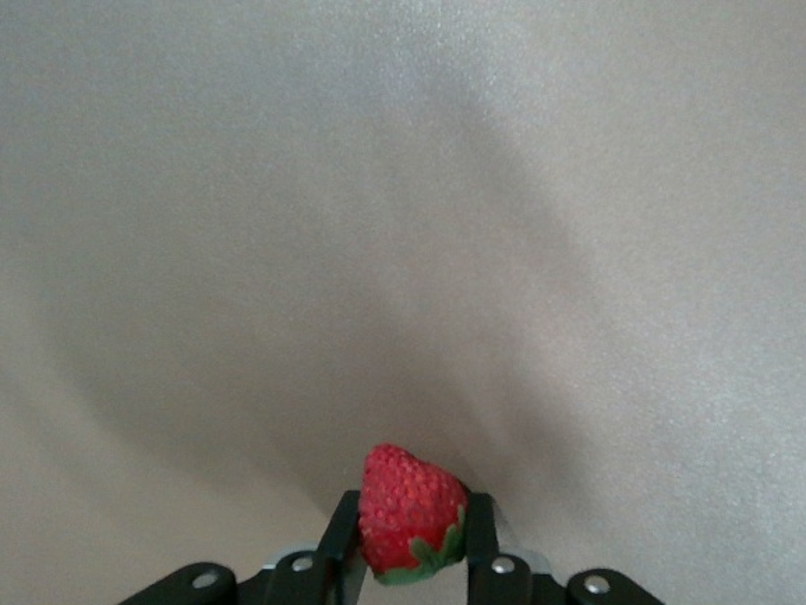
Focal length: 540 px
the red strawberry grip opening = 2.6cm.
